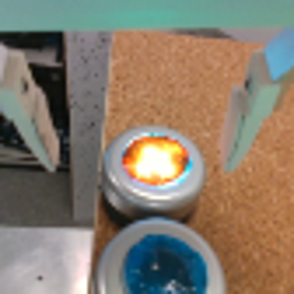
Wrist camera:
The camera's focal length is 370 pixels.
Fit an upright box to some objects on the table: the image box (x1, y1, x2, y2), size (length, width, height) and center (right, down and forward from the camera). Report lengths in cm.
- silver metal tin: [102, 126, 206, 217], [6.7, 6.3, 3.9], [0.3, 2.3, 24.8] cm

